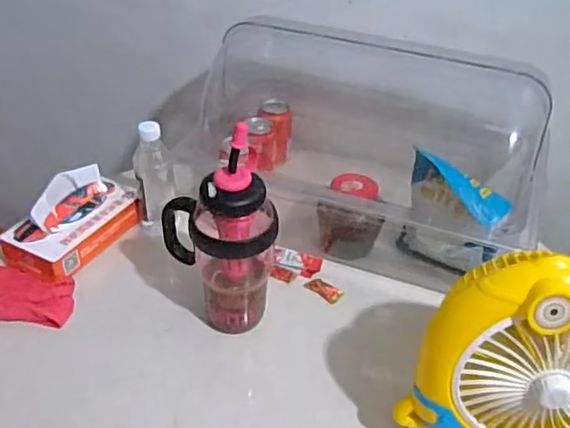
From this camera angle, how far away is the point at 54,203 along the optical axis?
0.915m

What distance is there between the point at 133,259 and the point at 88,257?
75 mm

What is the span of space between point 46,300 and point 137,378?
0.623ft

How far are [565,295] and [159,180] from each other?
588 millimetres

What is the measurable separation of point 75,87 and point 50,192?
613mm

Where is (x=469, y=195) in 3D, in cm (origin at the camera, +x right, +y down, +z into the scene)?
(24.4, -2.4, 80.0)

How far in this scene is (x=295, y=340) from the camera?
83.8cm

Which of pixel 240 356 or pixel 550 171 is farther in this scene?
pixel 550 171

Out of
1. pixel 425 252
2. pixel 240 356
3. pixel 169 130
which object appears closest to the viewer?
pixel 240 356

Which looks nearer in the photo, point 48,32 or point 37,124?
point 48,32

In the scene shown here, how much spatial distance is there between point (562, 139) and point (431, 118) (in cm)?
22.4

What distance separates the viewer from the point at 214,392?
77.3 centimetres

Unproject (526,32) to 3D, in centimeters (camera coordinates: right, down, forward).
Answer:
(38.3, -28.7, 96.1)

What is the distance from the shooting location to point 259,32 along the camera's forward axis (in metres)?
1.016

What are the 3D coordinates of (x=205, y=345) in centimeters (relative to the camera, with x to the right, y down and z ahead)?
(-10.9, 18.1, 82.9)

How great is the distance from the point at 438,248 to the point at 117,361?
19.27 inches

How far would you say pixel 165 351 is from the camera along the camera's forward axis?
814 mm

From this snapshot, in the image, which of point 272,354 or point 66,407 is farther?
point 272,354

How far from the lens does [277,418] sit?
741 millimetres

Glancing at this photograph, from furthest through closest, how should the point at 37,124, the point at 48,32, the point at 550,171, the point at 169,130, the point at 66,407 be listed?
the point at 37,124 > the point at 48,32 > the point at 169,130 > the point at 550,171 > the point at 66,407

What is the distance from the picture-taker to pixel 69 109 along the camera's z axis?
58.63 inches

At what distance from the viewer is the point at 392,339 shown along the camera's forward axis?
0.814 metres

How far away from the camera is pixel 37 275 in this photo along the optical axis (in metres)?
0.874
